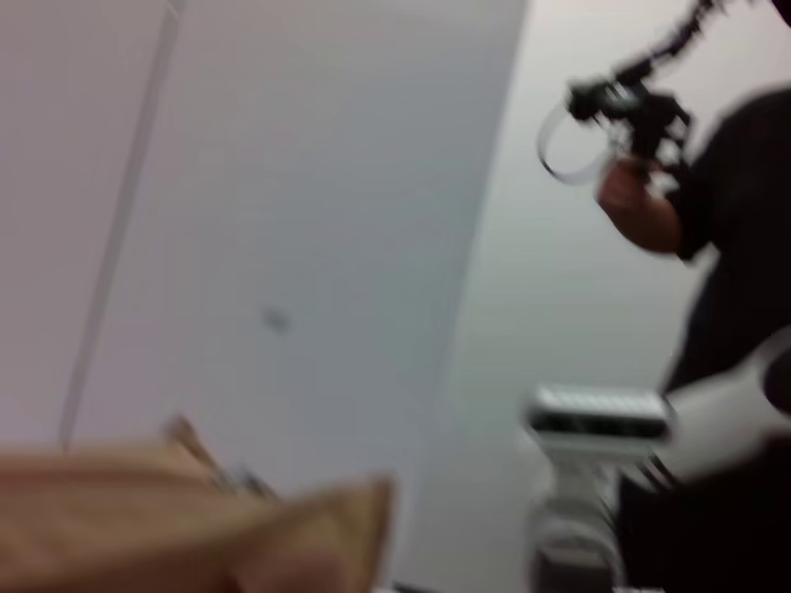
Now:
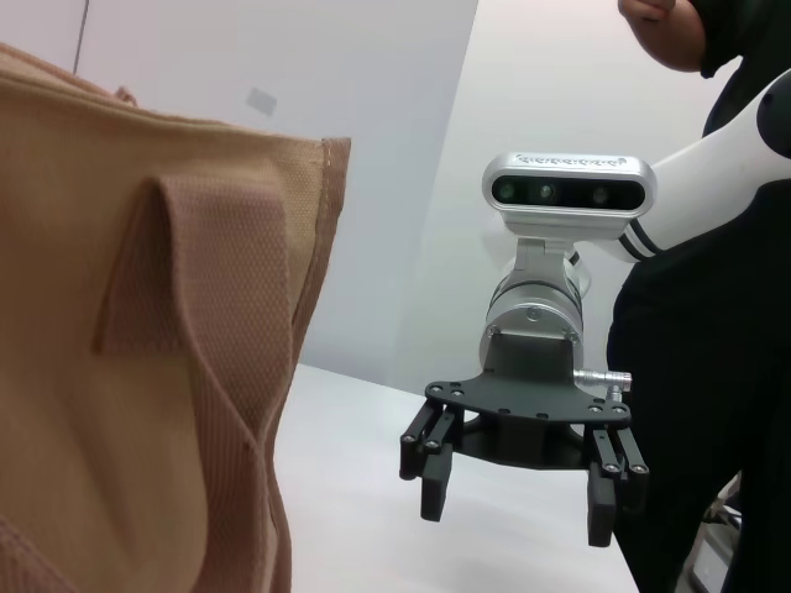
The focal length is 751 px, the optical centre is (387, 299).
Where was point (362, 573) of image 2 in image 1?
out of view
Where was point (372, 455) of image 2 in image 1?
out of view
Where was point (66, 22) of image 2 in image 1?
[94, 256]
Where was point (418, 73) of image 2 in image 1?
[424, 286]
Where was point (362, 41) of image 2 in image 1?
[371, 259]
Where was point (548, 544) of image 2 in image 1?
out of view
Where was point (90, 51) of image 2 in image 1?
[115, 278]
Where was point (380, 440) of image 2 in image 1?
out of view
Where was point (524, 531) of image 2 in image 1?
out of view
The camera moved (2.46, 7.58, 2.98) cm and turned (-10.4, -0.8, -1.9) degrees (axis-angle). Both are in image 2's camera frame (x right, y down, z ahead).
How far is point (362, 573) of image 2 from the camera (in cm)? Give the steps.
In image 1: out of view, so can't triangulate
Depth: about 47.0 cm
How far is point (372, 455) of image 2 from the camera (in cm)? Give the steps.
In image 1: out of view, so can't triangulate
Depth: about 66.7 cm
